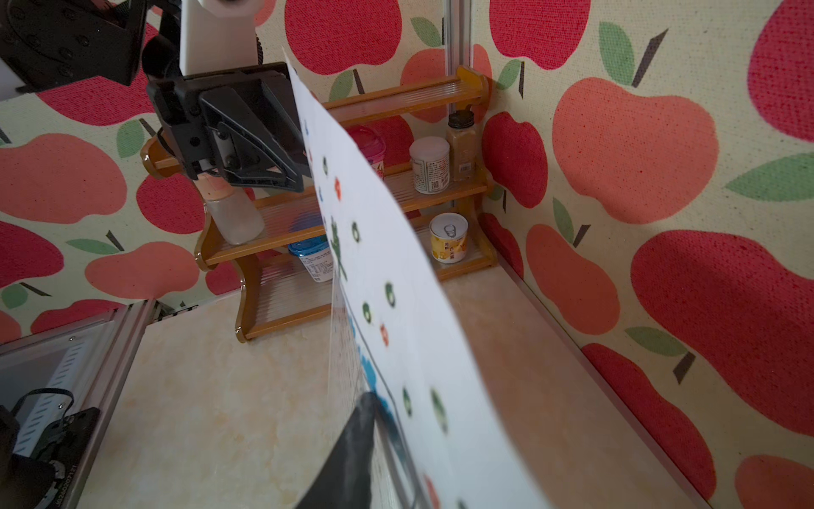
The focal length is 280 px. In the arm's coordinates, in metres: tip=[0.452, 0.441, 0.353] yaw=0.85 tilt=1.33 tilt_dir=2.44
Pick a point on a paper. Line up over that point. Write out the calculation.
Paper: at (453, 446)
Going straight down, the gripper lands at: (410, 407)
Error right in the image ≈ 0.012 m
Error up in the image ≈ -0.020 m
Image right, in the arm's axes = (cos(yaw), sin(yaw)) = (cos(0.85), sin(0.85)) = (0.660, 0.751)
Image up, in the arm's axes = (-sin(yaw), cos(yaw)) = (-0.751, 0.660)
Move = error right × image right + error up × image up = 0.012 × (0.660, 0.751) + (-0.020) × (-0.751, 0.660) = (0.023, -0.004) m
Goal = tip + move = (0.452, 0.441) + (0.023, -0.004) = (0.475, 0.437) m
Length of the move = √(0.023² + (-0.004)²) = 0.023 m
Already lined up (within 0.02 m)? 0.023 ≥ 0.02, so no
